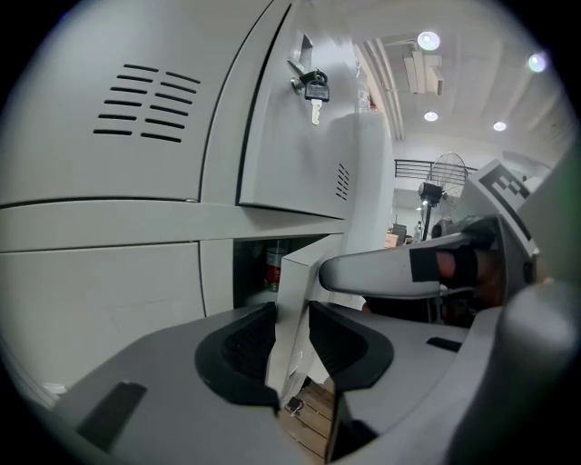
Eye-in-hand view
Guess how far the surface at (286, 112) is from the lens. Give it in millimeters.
~114 millimeters.

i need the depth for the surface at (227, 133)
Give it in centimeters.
~9.5 centimeters.

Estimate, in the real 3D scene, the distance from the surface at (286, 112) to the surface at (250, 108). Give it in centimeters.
~3.7 centimeters.

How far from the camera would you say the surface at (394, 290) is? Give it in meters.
~0.066 meters.

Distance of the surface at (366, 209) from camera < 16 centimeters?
No.

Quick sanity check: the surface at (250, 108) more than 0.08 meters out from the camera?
Yes.

